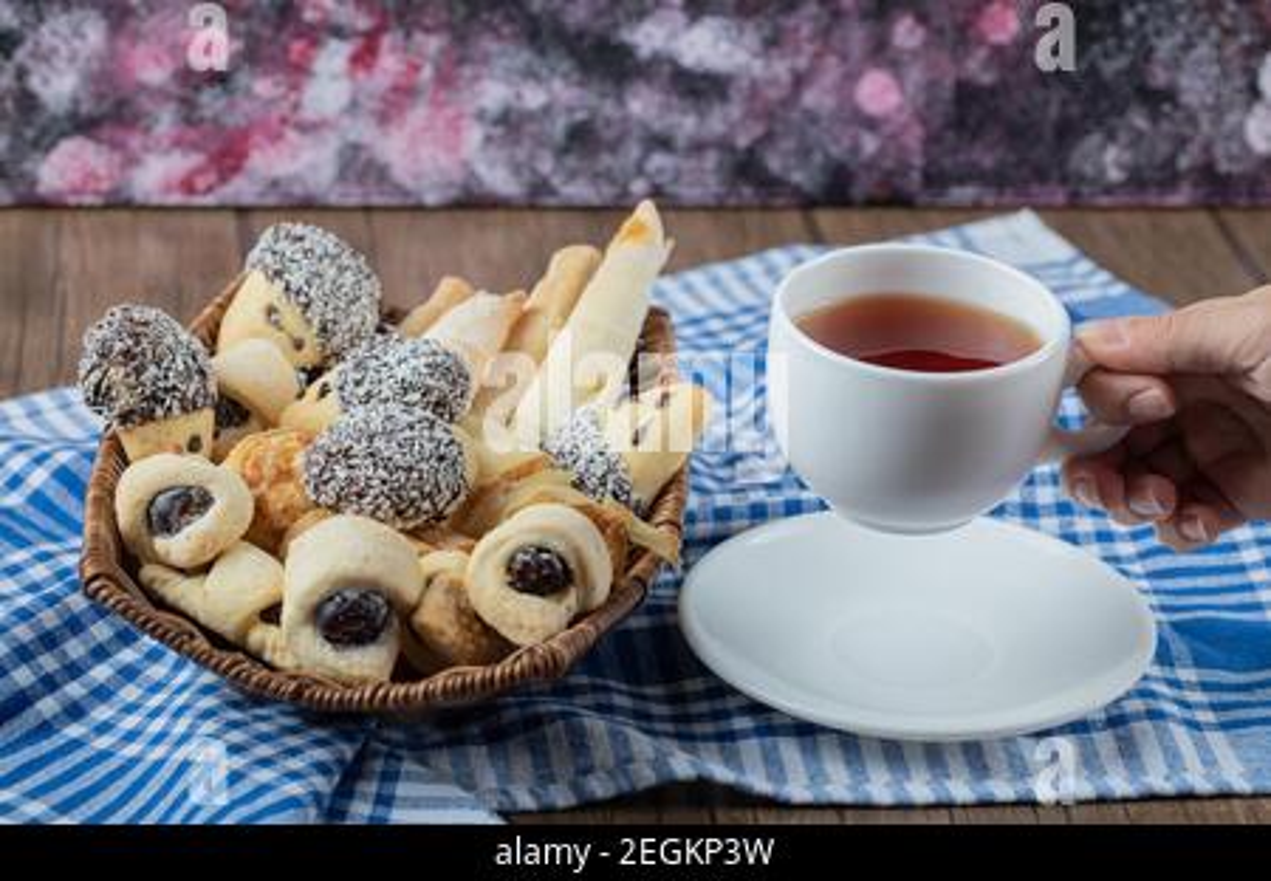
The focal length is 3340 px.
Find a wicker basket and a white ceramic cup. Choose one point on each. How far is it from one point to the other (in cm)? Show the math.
Wicker basket: at (329, 693), depth ≈ 100.9 cm
White ceramic cup: at (919, 413), depth ≈ 104.1 cm
Gap in the image plane ≈ 20.0 cm
Depth gap = 104.1 - 100.9 = 3.2 cm
Total distance = √(gap in the image plane² + depth gap²) = √(20.0² + 3.2²) = 20.3 cm
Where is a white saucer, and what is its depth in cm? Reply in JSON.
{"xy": [919, 628], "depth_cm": 112.2}
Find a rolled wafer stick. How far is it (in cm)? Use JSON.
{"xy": [597, 331], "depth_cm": 117.5}
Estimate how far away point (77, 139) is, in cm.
150.5
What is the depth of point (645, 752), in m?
1.065
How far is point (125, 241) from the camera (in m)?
1.494
